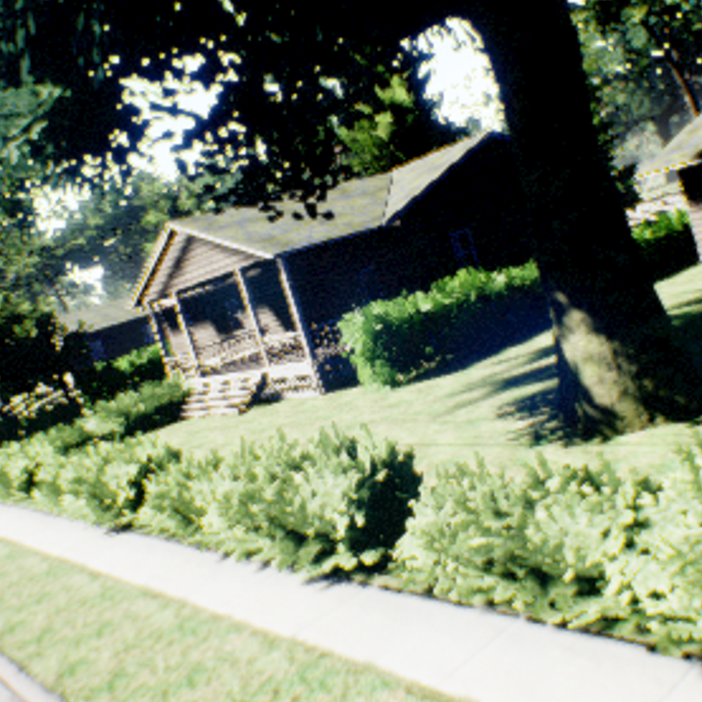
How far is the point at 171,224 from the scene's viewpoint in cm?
2750

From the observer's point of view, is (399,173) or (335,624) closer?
(335,624)

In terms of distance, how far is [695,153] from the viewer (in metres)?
24.0

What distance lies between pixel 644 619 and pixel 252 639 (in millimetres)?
4287

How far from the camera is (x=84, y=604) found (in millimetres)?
11830

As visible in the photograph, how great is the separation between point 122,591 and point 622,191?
6178 cm

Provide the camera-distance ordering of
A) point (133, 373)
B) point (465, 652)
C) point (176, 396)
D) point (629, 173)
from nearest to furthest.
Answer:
point (465, 652) → point (176, 396) → point (133, 373) → point (629, 173)

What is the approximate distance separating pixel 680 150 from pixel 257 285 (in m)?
17.9

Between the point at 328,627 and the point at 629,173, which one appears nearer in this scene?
the point at 328,627

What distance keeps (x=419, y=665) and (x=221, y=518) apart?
5615 mm

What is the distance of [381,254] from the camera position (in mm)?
28288

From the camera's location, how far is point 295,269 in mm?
32618

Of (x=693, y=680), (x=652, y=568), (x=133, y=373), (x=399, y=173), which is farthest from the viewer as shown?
(x=133, y=373)

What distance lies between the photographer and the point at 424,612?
8.26 meters

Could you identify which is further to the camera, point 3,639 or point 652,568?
point 3,639

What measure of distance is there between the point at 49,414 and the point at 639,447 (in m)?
34.6

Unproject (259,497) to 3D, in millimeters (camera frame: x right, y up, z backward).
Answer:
(-1177, -1887, -10739)

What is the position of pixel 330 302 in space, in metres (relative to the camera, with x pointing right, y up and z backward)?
(-0.75, 1.95, -31.45)

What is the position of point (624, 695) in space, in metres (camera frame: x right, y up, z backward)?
(1.98, -2.46, -5.97)

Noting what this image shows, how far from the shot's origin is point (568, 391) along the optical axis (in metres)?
13.0

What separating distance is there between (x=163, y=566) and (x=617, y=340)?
761 cm

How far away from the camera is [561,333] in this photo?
41.1 ft

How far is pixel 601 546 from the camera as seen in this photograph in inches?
281
